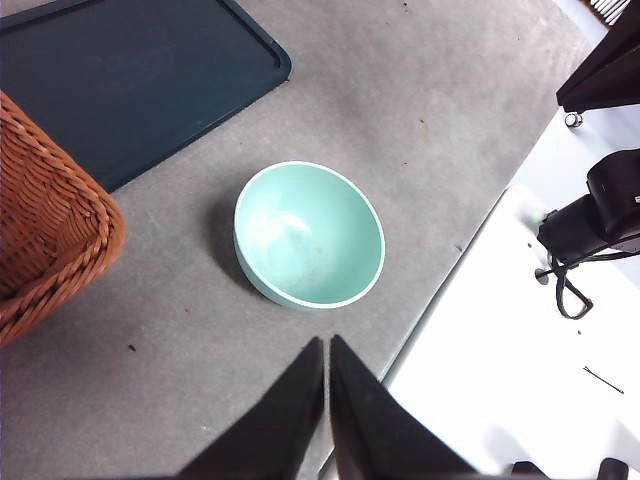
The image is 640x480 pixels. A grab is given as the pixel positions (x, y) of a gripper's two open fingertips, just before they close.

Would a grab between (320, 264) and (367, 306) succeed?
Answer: Yes

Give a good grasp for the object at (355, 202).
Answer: [[303, 276], [310, 327]]

